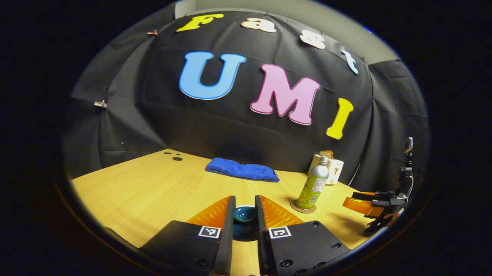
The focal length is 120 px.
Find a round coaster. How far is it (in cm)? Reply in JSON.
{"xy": [311, 210], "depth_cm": 29.1}
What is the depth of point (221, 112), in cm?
62.9
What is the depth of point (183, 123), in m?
0.625
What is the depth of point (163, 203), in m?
0.204
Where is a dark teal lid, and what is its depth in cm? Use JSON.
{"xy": [245, 213], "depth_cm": 11.2}
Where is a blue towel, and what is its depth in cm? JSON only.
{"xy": [241, 170], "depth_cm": 58.9}
